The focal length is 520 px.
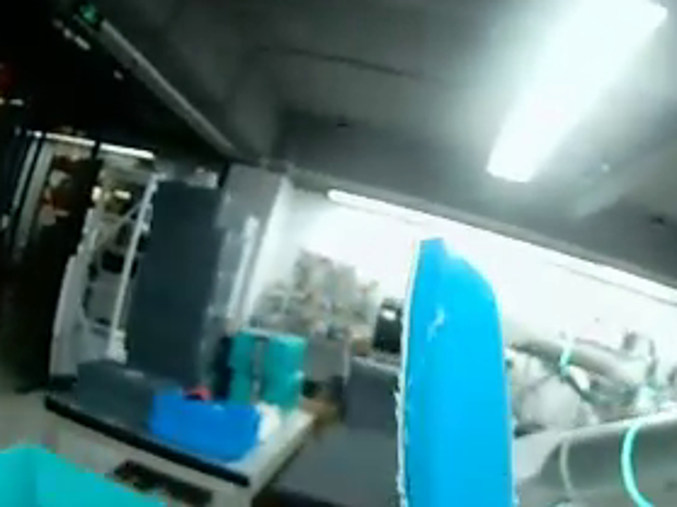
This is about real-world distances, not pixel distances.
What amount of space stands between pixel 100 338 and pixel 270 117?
9.483ft

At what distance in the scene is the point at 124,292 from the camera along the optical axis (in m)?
4.507

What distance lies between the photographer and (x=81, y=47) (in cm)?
403.0

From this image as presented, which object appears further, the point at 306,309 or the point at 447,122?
the point at 306,309

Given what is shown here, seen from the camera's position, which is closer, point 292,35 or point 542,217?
point 292,35

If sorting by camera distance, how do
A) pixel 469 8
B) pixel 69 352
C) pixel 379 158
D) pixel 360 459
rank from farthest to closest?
1. pixel 379 158
2. pixel 69 352
3. pixel 469 8
4. pixel 360 459

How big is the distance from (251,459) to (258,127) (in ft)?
14.493

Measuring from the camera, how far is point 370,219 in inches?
215.80

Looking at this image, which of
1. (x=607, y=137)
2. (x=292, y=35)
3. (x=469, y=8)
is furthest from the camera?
(x=292, y=35)

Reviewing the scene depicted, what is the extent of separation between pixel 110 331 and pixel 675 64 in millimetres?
4928

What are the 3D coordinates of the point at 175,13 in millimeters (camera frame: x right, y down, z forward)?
(-1395, -1908, 3652)

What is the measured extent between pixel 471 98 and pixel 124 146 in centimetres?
386.3

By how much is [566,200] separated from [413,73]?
208.0 centimetres

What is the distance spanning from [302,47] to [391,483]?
3657 mm

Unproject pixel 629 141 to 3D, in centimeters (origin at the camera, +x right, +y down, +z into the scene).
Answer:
(210.7, -91.3, 334.6)

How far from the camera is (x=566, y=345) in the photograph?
128.1 cm

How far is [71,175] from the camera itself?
15.671 ft

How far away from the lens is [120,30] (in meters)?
3.632

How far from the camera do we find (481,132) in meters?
4.304

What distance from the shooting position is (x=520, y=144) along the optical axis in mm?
3062

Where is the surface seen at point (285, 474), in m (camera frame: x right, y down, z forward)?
(-0.175, 0.611, 1.364)

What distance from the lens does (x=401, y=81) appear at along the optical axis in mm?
4093

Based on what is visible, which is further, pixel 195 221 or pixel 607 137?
pixel 607 137
